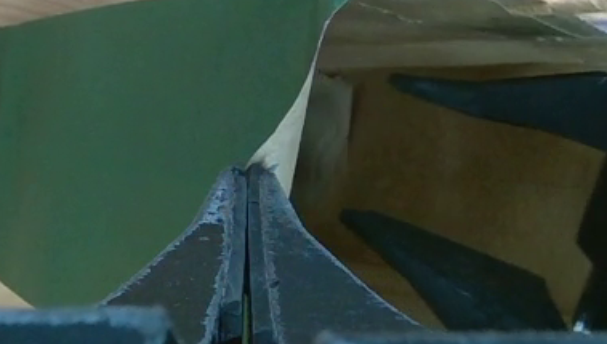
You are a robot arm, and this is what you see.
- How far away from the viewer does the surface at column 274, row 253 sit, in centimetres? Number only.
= 9.8
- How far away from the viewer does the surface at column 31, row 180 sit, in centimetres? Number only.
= 26.7
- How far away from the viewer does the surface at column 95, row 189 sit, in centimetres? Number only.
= 22.2
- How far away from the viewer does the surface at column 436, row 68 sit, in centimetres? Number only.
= 22.8
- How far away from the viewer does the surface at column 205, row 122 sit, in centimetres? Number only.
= 17.8
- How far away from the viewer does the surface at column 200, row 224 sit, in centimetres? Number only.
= 10.9
